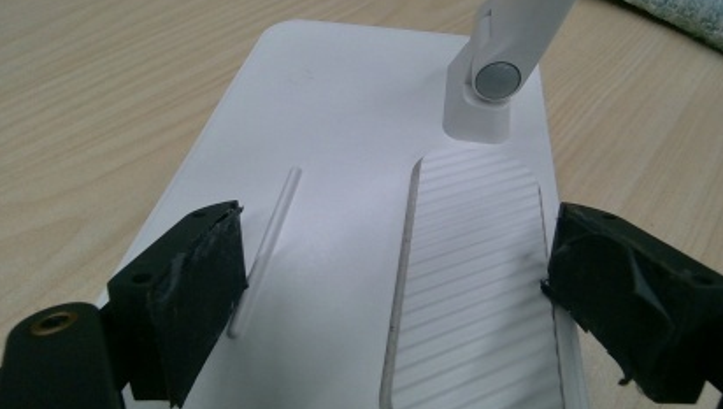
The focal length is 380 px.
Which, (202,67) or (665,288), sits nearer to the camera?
(665,288)

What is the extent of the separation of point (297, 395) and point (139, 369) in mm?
48

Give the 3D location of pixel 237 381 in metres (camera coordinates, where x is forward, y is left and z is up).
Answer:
(0.096, 0.031, -0.045)

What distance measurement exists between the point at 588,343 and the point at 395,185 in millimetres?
71

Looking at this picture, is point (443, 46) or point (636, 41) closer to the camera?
point (443, 46)

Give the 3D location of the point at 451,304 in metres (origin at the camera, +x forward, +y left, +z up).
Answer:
(0.106, -0.025, -0.028)

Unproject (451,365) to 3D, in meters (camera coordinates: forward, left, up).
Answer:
(0.098, -0.023, -0.042)

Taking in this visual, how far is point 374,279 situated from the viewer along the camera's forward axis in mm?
113

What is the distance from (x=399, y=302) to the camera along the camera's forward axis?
0.108 m

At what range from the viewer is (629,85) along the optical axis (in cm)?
18.5

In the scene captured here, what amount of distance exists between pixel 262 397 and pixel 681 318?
0.090 m

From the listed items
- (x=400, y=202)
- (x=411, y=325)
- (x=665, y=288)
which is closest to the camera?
(x=665, y=288)

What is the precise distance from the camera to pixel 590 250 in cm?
8.0

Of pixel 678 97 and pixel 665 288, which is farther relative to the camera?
pixel 678 97

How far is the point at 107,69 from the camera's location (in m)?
0.175

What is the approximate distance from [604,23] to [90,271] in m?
0.277

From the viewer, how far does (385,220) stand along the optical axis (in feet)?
0.403

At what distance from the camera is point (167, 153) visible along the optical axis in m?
0.146

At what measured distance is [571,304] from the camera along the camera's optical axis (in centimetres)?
8.8

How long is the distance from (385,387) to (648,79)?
0.199 metres

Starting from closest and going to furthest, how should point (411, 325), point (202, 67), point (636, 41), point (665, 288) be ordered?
point (665, 288) → point (411, 325) → point (202, 67) → point (636, 41)

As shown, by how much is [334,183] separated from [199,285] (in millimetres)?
65

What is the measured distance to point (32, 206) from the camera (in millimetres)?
130
